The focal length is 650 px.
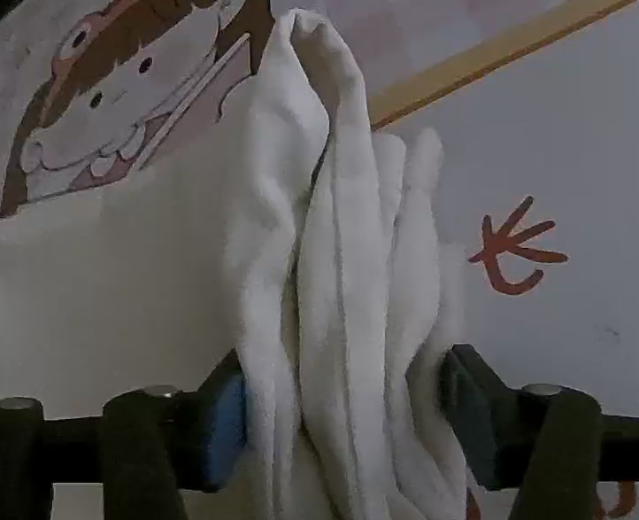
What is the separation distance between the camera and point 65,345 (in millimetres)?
197

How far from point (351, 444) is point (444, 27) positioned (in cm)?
16.0

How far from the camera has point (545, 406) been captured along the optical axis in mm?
93

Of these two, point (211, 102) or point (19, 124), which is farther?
point (19, 124)

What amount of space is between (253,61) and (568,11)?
0.441ft

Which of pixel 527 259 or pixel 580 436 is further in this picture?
pixel 527 259

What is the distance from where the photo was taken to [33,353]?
0.669 ft

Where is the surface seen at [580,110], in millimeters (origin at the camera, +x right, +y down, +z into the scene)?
(76, -43, 178)

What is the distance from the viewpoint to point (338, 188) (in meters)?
0.13

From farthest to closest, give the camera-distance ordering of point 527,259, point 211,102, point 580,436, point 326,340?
point 211,102
point 527,259
point 326,340
point 580,436

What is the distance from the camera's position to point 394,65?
226 mm

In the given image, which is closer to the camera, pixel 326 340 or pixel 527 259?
pixel 326 340

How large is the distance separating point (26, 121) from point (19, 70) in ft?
0.26

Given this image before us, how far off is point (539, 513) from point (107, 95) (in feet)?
1.05

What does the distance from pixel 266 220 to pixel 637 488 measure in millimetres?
102

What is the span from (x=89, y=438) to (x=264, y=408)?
0.04 metres

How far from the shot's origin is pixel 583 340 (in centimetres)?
15.3

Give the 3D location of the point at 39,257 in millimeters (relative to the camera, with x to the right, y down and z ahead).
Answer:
(-95, 0, 210)

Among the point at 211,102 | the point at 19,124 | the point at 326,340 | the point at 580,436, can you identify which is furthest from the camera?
the point at 19,124

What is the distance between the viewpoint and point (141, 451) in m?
0.08

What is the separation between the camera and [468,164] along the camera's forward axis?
0.631 ft

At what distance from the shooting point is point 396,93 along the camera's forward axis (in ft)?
0.72

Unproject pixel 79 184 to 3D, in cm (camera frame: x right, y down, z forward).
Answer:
(-11.8, -3.5, 30.9)
